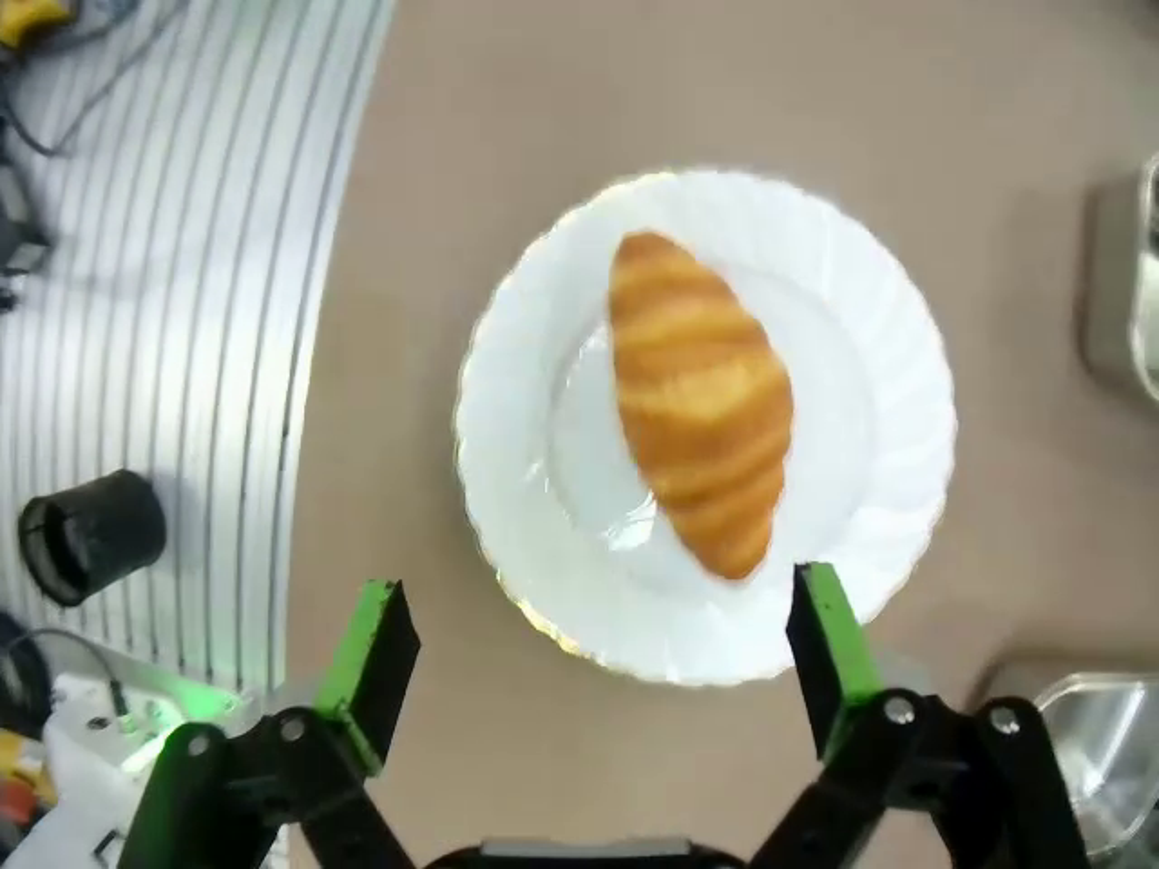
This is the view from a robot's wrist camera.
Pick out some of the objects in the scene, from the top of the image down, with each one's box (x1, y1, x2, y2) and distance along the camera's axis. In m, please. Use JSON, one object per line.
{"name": "metal container", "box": [1081, 156, 1159, 406], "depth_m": 0.232}
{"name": "white plate", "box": [455, 170, 956, 684], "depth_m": 0.281}
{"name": "croissant", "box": [608, 232, 793, 579], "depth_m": 0.231}
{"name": "black plastic cylinder", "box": [18, 469, 167, 606], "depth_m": 0.361}

